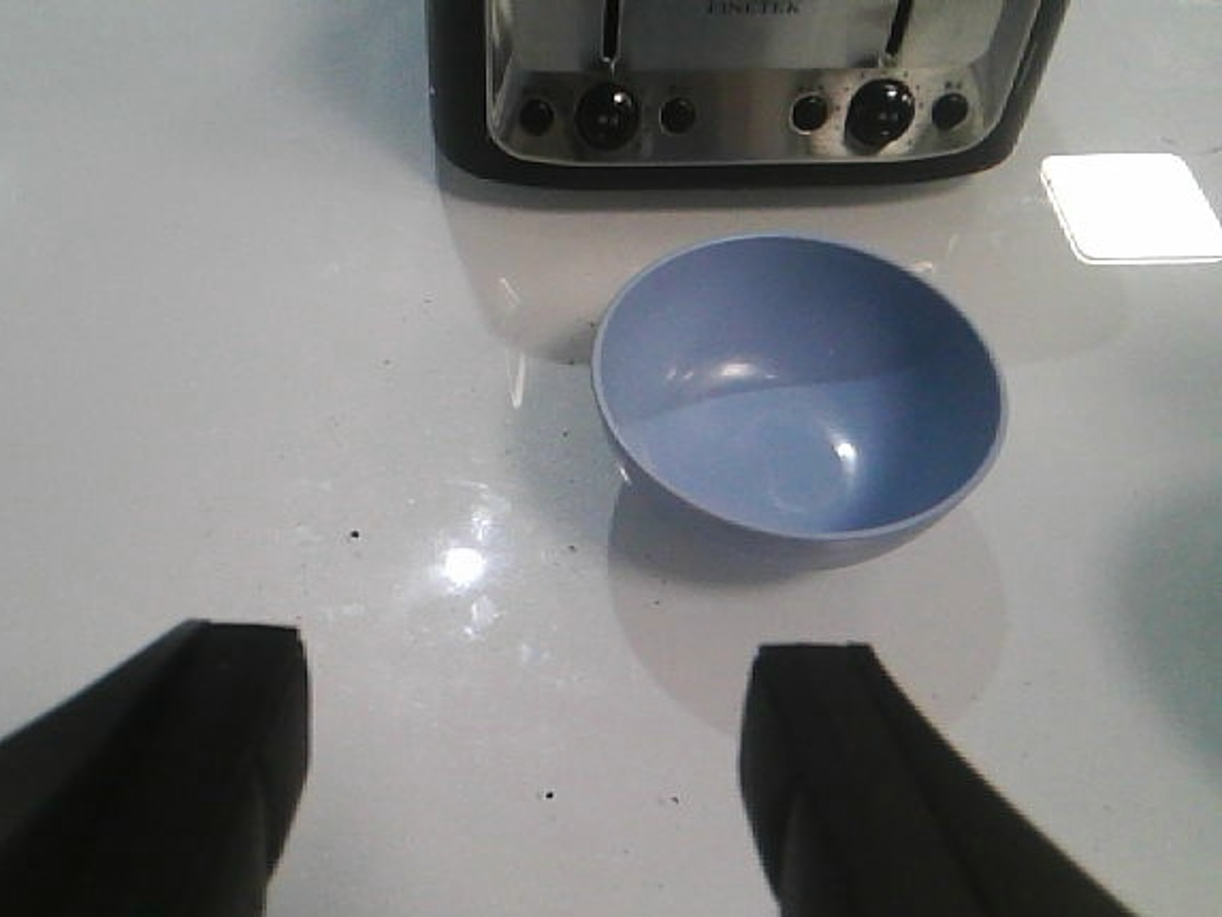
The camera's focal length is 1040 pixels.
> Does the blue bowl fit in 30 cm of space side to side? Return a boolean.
true
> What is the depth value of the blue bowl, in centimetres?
40.4 cm
